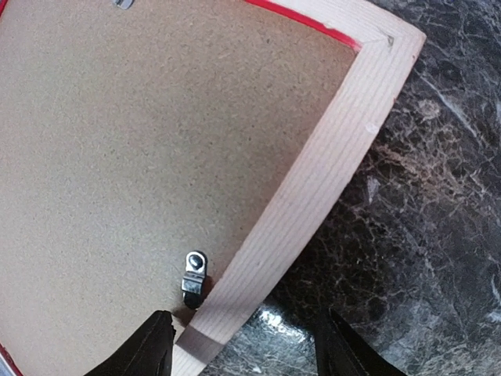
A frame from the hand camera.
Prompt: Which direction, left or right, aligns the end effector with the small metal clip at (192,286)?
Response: It's left for the small metal clip at (192,286).

